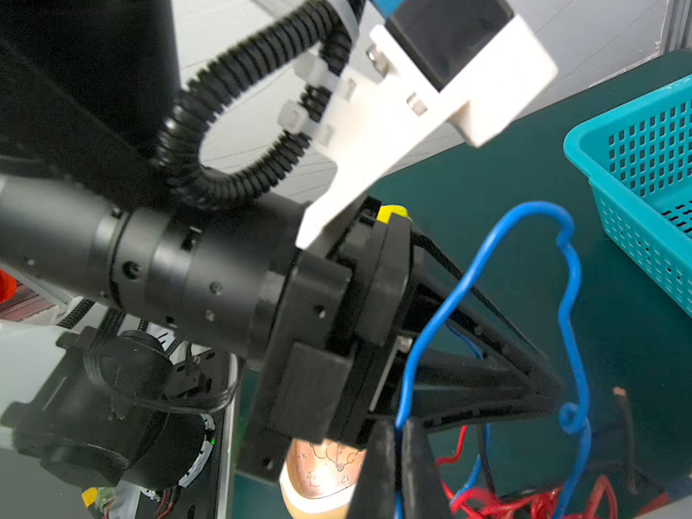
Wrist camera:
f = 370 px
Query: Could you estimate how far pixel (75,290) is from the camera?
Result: Around 0.133 meters
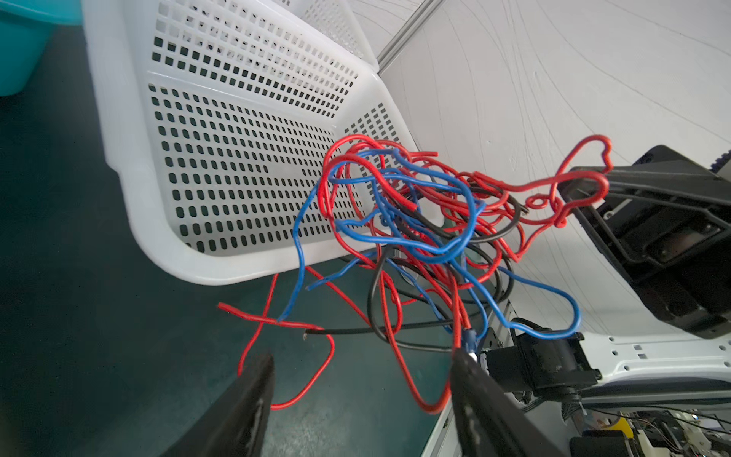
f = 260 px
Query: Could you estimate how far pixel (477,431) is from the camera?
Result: Around 0.077 meters
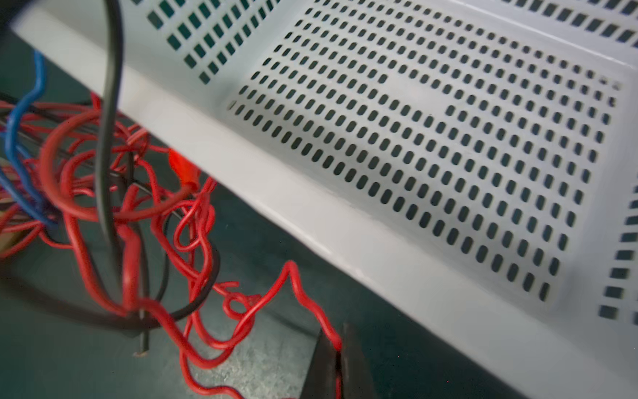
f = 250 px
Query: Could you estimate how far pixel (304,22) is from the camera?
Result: Around 0.221 meters
